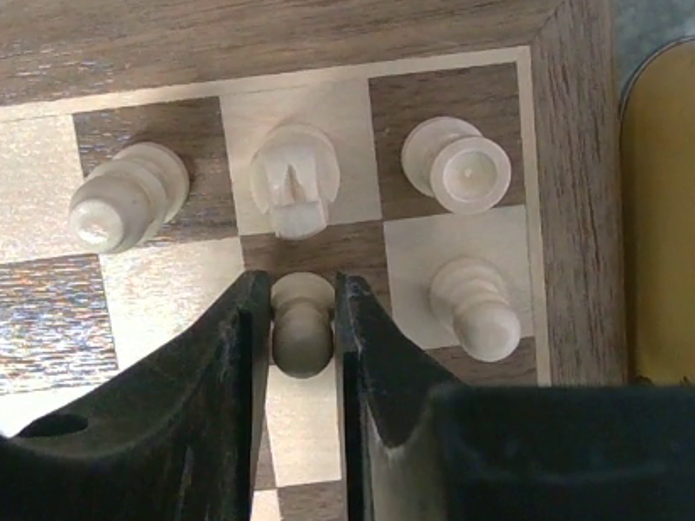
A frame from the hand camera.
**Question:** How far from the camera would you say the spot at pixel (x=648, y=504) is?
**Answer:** 1.3 inches

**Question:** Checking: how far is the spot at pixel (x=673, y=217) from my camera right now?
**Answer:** 6.0 inches

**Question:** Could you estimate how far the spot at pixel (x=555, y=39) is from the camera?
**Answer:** 5.8 inches

